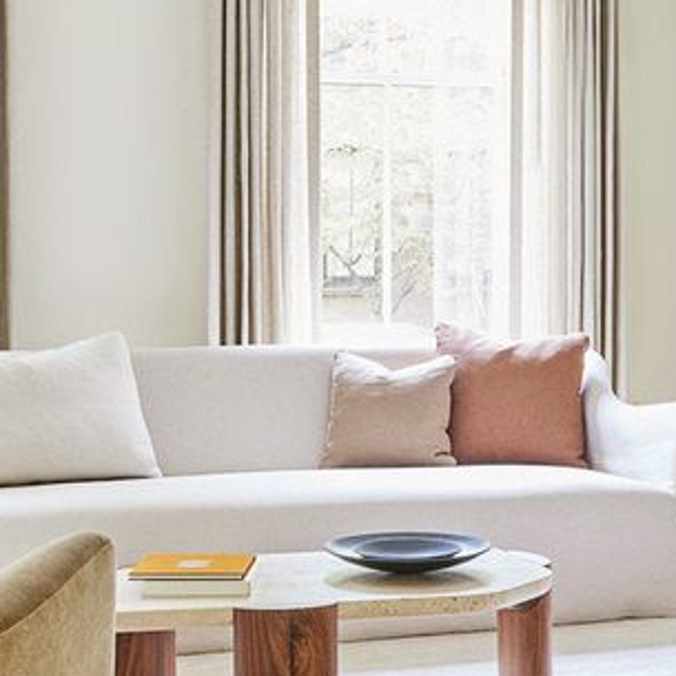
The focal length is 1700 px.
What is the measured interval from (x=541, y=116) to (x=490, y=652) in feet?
7.77

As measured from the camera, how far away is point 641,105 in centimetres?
643

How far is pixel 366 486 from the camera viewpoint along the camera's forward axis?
485 cm

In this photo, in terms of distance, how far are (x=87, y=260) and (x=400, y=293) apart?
121cm

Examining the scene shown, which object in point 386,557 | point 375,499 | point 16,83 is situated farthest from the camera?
point 16,83

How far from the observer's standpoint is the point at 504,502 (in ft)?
15.8

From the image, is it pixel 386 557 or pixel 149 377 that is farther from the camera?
pixel 149 377

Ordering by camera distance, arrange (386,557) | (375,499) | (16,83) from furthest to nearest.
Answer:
1. (16,83)
2. (375,499)
3. (386,557)

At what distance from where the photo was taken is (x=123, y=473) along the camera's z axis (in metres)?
4.95

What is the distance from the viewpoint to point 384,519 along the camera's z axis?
4.73 meters

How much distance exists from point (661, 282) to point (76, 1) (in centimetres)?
244

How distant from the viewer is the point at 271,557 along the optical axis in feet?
13.6

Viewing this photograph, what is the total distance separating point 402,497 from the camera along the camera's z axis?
15.6 ft

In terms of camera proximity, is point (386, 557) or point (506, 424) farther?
point (506, 424)

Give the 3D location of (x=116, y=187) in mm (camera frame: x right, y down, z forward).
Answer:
(-760, -517, 5803)

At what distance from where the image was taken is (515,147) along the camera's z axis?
20.6 ft

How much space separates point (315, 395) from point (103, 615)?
2.43 metres

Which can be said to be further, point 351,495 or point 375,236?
point 375,236

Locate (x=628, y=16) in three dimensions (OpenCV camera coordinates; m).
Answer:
(1.10, -1.22, 6.40)

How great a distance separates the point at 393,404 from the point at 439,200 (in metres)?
1.33

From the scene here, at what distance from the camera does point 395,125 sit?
628 cm

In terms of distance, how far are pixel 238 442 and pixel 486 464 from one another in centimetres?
77

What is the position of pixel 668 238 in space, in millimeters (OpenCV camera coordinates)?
(1261, -382, 6487)
